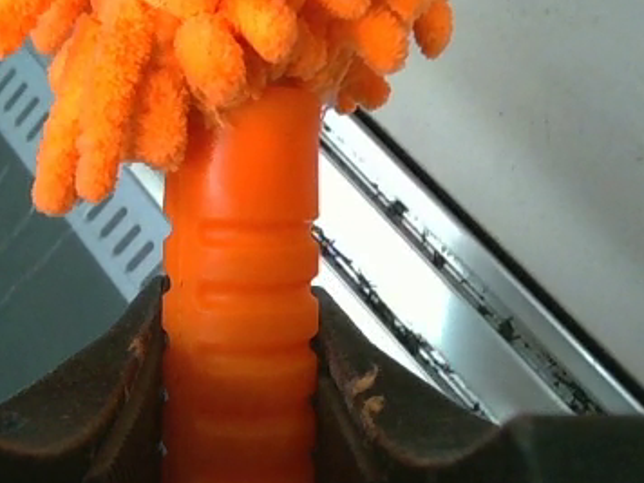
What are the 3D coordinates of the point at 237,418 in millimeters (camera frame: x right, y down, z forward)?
(-12, 25, 103)

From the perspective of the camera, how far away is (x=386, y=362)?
0.10m

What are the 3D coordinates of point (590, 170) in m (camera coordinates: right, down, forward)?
(0.096, -0.026, 0.267)

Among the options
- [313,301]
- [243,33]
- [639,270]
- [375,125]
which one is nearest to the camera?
[243,33]

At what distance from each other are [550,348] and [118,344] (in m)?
0.20

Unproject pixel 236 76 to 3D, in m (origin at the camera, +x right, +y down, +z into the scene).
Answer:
(-0.011, -0.021, 0.091)

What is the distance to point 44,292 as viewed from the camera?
1.083ft

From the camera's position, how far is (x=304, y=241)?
4.35 inches

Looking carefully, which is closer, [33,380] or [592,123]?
[592,123]

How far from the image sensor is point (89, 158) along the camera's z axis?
0.09 meters

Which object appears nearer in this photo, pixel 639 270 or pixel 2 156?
pixel 639 270

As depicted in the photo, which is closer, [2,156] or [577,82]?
[577,82]

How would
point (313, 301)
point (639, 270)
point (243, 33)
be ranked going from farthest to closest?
point (639, 270)
point (313, 301)
point (243, 33)

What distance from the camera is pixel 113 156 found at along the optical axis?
0.09 m

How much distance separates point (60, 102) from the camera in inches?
3.88

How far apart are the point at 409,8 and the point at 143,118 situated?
0.138ft

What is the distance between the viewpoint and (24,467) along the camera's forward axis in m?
0.04

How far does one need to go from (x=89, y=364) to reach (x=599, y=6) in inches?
9.52

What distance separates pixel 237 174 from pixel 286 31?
0.074 ft

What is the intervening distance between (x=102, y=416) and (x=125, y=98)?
41mm

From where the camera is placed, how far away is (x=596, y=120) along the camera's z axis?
0.27m

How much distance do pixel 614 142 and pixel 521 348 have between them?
81mm

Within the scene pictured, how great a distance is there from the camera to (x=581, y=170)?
0.27 metres
